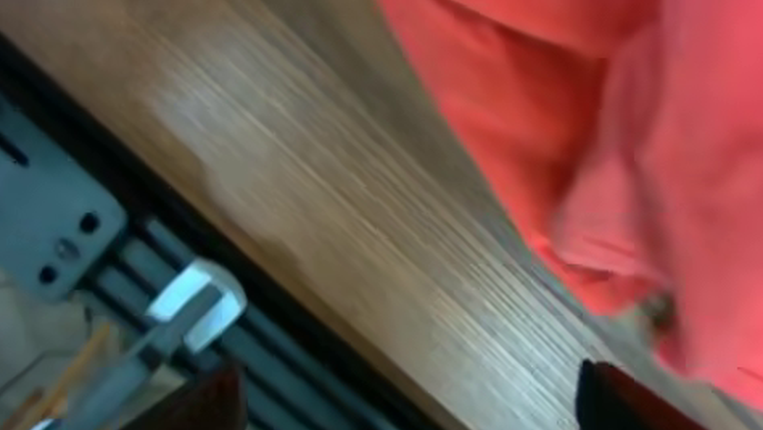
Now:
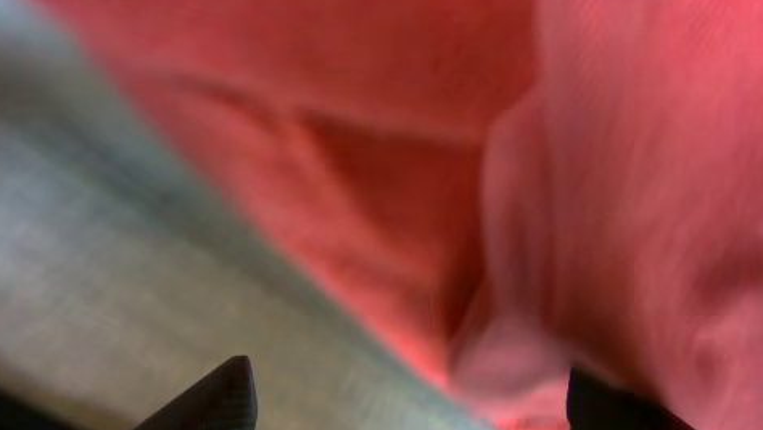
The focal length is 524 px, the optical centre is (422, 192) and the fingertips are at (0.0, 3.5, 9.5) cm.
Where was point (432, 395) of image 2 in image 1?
[526, 247]
